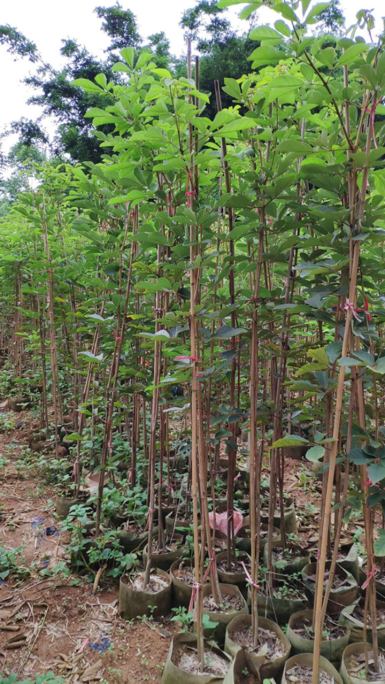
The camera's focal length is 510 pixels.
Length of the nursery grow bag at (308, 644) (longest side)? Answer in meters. 0.18 metres
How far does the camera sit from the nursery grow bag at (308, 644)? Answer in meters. 1.50 metres
